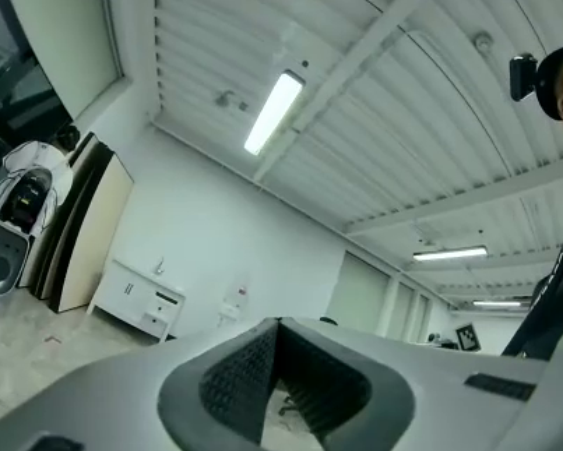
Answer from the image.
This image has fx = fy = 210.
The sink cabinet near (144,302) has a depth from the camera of two hundred twenty-three centimetres.
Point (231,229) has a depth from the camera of three hundred thirty-three centimetres.
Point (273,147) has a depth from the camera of two hundred fifty-nine centimetres.
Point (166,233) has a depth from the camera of two hundred ninety-two centimetres.
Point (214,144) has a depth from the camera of three hundred twenty-three centimetres.
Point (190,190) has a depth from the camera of three hundred seventeen centimetres.
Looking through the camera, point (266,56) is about one hundred sixty-one centimetres away.
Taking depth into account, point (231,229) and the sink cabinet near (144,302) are one hundred sixty-four centimetres apart.
